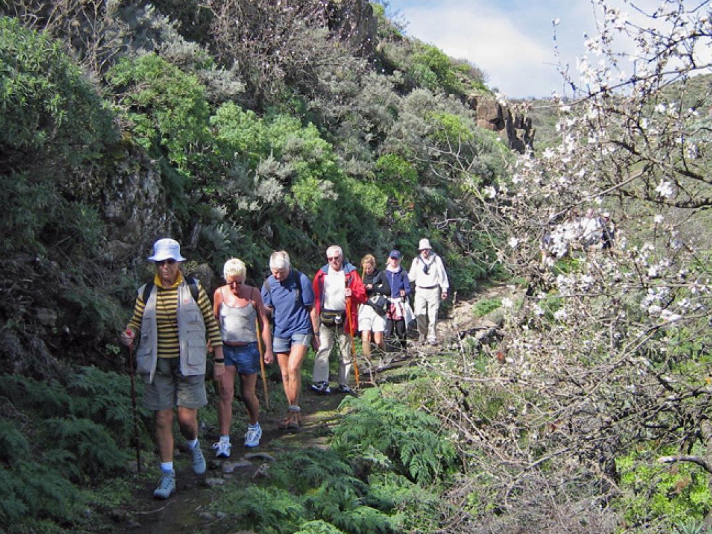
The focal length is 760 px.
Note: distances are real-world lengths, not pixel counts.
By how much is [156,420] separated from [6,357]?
1.73 m

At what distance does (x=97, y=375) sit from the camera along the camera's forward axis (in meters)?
7.44

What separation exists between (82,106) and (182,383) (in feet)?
10.1

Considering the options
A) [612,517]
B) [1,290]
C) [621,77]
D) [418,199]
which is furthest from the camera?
[418,199]

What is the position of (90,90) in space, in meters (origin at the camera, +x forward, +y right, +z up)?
(7.64, -2.72, 1.81)

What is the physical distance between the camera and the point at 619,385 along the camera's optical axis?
5.53m

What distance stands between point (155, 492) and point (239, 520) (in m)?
1.10

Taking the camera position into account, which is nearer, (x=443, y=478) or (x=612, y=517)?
(x=612, y=517)

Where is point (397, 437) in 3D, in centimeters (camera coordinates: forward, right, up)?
(754, 41, -168)

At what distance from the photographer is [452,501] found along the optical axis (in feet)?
21.5

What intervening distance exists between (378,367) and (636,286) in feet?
13.4

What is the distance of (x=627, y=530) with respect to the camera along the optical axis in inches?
236

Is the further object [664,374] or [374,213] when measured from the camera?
[374,213]

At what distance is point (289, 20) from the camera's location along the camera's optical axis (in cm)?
1637

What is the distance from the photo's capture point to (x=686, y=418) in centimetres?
578

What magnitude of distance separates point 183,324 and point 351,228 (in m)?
10.8

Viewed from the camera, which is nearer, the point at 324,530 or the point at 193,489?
the point at 324,530

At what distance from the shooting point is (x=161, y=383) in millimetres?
6377

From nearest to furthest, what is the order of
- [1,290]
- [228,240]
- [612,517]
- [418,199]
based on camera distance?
[612,517]
[1,290]
[228,240]
[418,199]

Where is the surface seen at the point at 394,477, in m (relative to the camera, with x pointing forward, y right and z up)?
(7.12, 0.36, -1.97)

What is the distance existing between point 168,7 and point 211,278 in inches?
290

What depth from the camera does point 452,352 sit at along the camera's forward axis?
26.4 feet

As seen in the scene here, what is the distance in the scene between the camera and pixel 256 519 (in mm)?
5482
